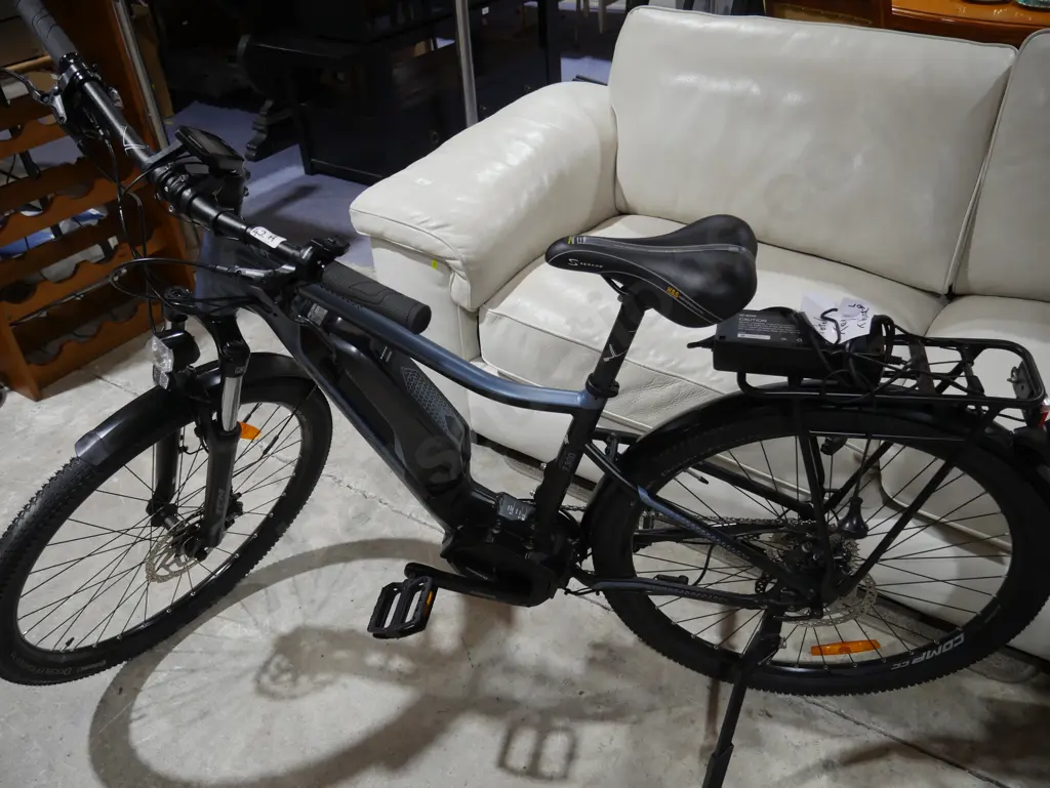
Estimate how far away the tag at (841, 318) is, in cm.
112.0
